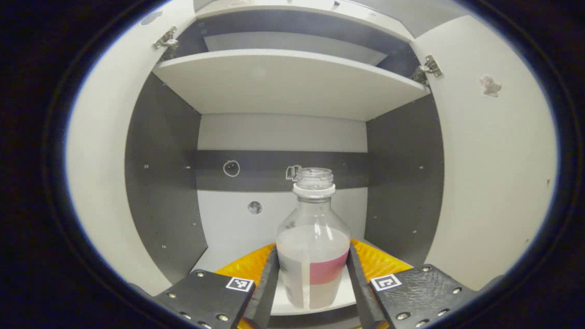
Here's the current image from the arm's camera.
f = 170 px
[request] Say whether the shelf located at (286, 82) sits closer to the lens than the bottle located at (313, 244) does.
[reply] No
[request] Less than 40 cm between the lens and pixel (287, 88)?
[reply] Yes
[request] Compute the depth of pixel (265, 92) in camera coordinates. A rough figure will do.
[reply] 32 cm
[request] Is pixel (247, 59) nearer to the point the photo was taken from than pixel (430, 166)?
[reply] Yes
[request] farther from camera: pixel (266, 69) than pixel (335, 92)?
[reply] No
